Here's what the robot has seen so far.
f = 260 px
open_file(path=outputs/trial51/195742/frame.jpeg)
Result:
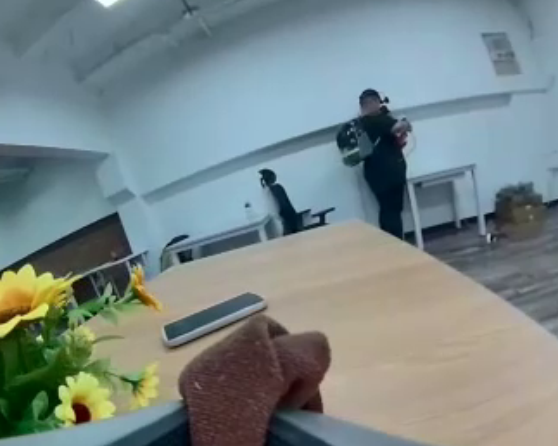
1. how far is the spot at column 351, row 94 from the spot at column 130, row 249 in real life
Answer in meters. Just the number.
3.46
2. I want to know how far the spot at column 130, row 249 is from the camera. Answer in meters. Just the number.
3.33
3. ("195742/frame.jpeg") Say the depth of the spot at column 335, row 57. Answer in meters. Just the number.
2.77
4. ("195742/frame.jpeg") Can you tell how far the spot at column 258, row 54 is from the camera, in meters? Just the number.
2.81
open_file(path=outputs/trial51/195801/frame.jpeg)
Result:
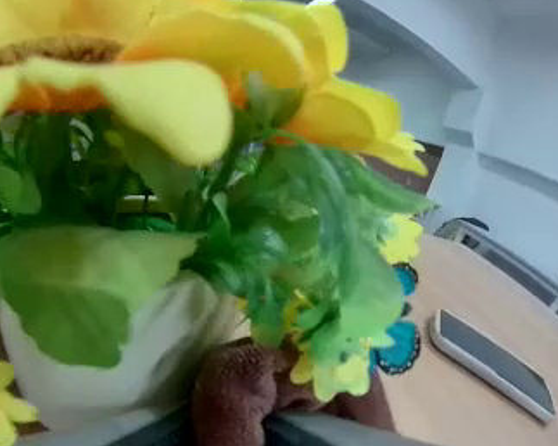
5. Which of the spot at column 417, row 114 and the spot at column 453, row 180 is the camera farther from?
spot at column 417, row 114
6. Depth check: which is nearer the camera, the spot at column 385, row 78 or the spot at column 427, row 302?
spot at column 427, row 302
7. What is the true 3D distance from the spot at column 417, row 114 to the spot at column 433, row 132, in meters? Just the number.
0.39
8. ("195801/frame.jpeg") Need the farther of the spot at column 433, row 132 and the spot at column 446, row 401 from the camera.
spot at column 433, row 132
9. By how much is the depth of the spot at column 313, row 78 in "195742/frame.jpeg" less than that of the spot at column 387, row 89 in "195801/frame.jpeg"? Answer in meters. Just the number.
1.15
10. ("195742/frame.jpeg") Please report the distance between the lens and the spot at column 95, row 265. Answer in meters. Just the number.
3.40
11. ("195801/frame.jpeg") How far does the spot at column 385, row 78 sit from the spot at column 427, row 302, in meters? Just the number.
4.65
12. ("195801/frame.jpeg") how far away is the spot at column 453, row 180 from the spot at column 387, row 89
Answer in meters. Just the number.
1.93
